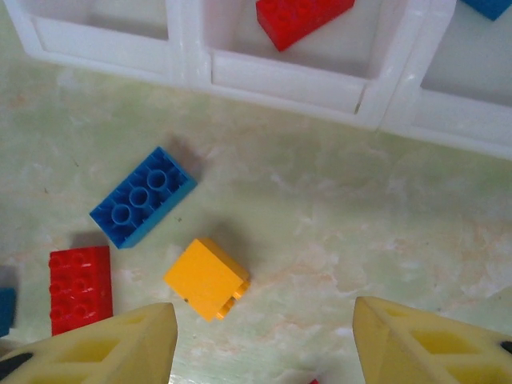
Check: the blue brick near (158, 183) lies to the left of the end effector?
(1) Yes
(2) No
(1) Yes
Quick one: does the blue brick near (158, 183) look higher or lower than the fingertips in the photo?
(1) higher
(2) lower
(1) higher
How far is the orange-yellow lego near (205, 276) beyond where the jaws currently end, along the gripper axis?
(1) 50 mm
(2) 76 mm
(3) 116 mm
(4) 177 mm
(2) 76 mm
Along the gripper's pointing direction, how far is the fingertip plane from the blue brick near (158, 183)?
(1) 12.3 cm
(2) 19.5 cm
(1) 12.3 cm
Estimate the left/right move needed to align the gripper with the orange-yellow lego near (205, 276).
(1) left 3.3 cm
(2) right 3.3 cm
(1) left 3.3 cm
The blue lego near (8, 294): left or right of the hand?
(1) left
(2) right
(1) left
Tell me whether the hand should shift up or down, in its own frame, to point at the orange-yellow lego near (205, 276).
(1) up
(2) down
(2) down
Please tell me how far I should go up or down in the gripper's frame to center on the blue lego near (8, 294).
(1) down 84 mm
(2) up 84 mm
(1) down 84 mm
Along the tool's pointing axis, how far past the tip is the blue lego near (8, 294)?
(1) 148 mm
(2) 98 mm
(2) 98 mm
